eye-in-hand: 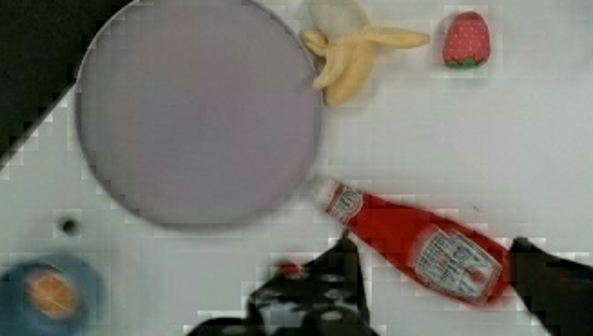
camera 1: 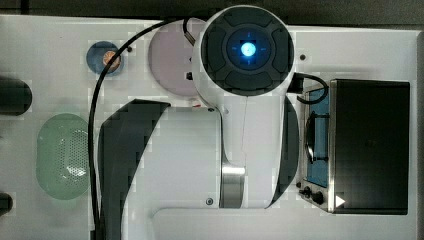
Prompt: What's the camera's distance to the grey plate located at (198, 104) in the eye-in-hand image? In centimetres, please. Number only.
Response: 57.3

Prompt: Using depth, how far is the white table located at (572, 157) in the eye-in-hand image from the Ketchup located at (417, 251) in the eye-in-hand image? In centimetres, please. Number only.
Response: 19.9

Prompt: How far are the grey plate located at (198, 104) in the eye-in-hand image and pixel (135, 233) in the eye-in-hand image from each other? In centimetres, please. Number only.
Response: 14.7

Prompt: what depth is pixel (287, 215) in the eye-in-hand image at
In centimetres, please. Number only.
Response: 58.4

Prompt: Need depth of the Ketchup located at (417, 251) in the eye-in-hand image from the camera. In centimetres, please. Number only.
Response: 55.4

